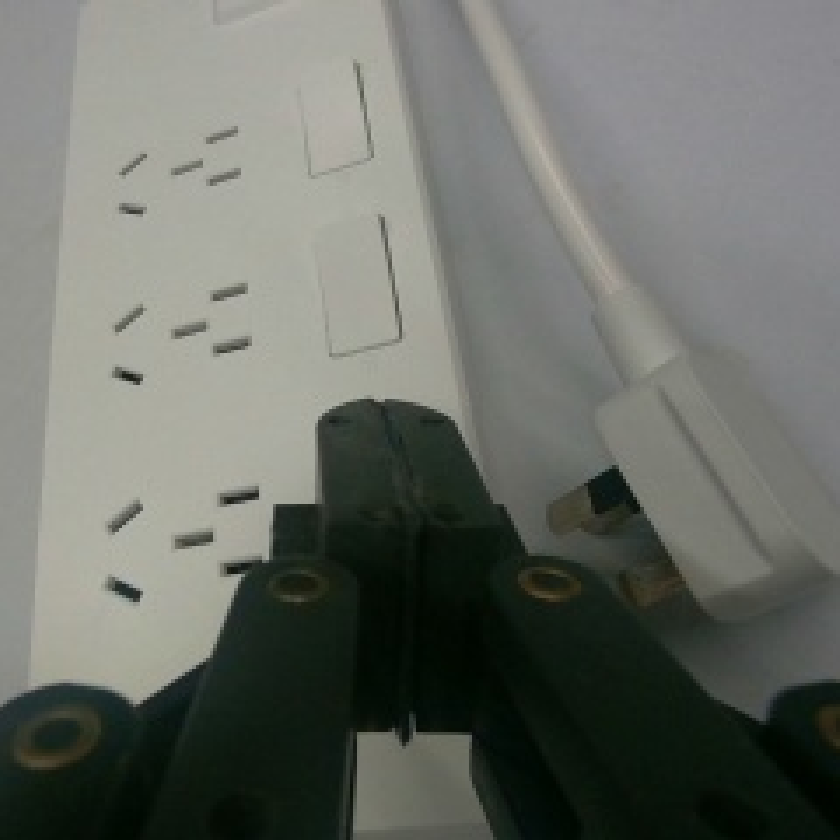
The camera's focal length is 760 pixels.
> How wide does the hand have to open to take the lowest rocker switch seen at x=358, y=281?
Around 1.4 cm, I'd say.
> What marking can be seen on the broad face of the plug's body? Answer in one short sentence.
A long, straight groove runs along it.
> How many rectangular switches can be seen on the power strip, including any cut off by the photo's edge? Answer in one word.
Three
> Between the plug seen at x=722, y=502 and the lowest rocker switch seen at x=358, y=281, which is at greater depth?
The lowest rocker switch.
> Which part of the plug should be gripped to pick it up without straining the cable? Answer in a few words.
The solid plug body
